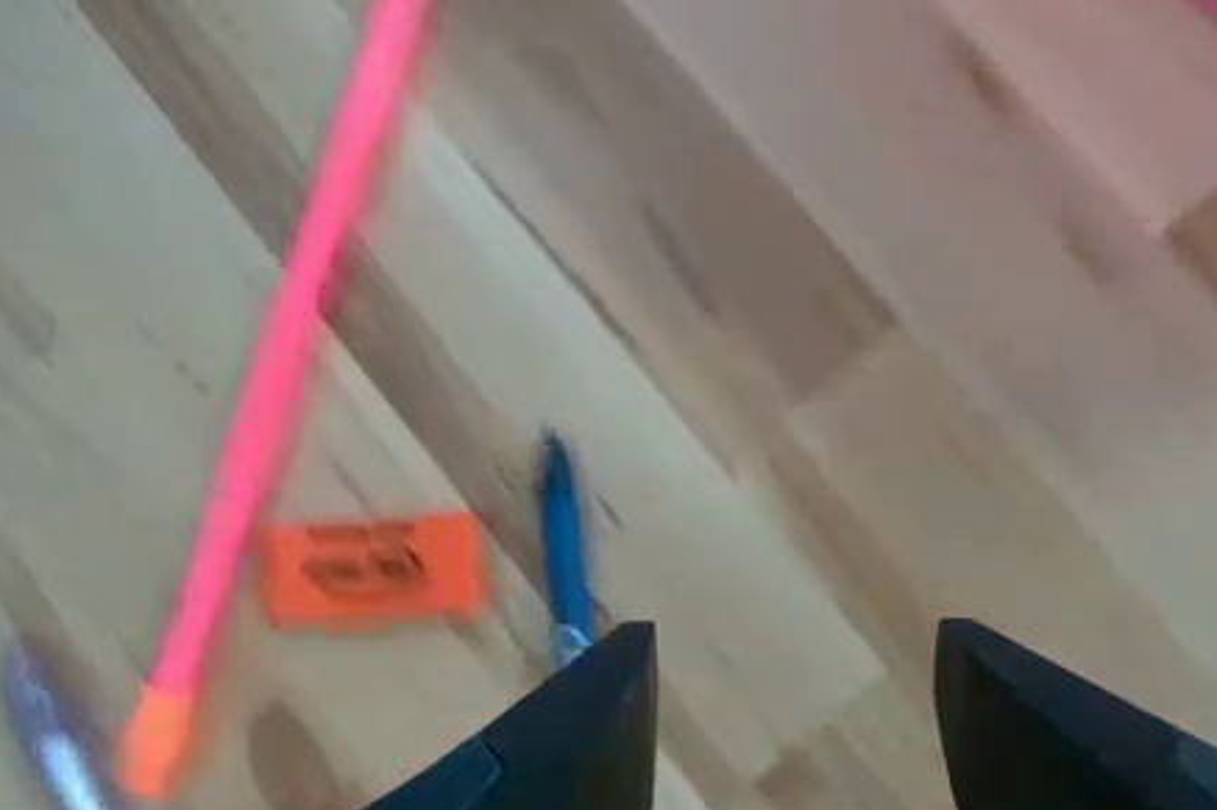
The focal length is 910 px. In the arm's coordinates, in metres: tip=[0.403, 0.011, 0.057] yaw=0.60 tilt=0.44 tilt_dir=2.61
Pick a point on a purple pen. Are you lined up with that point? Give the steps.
Purple pen: pixel (87, 805)
Going straight down, the gripper lands at: (842, 612)
Offset right in the picture ≈ -0.159 m
Offset up in the picture ≈ -0.045 m
Picture right, in the arm's axes = (cos(yaw), sin(yaw)) = (cos(0.60), sin(0.60)) = (0.825, 0.565)
Picture up, in the arm's axes = (-sin(yaw), cos(yaw)) = (-0.565, 0.825)
Move = offset right · picture right + offset up · picture up = -0.159 · (0.825, 0.565) + (-0.045) · (-0.565, 0.825) = (-0.106, -0.127) m
New position = tip + move = (0.403, 0.011) + (-0.106, -0.127) = (0.297, -0.116) m
Distance to move = √((-0.106)² + (-0.127)²) = 0.165 m
Lined up (within 0.02 m)? 0.165 ≥ 0.02, so no
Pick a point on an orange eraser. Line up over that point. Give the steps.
Orange eraser: pixel (355, 574)
Going straight down, the gripper lands at: (842, 612)
Offset right in the picture ≈ -0.096 m
Offset up in the picture ≈ 0.005 m
Picture right, in the arm's axes = (cos(yaw), sin(yaw)) = (cos(0.60), sin(0.60)) = (0.825, 0.565)
Picture up, in the arm's axes = (-sin(yaw), cos(yaw)) = (-0.565, 0.825)
Move = offset right · picture right + offset up · picture up = -0.096 · (0.825, 0.565) + 0.005 · (-0.565, 0.825) = (-0.082, -0.050) m
New position = tip + move = (0.403, 0.011) + (-0.082, -0.050) = (0.321, -0.039) m
Distance to move = √((-0.082)² + (-0.050)²) = 0.096 m
Lined up before the move (within 0.02 m)? 0.096 ≥ 0.02, so no
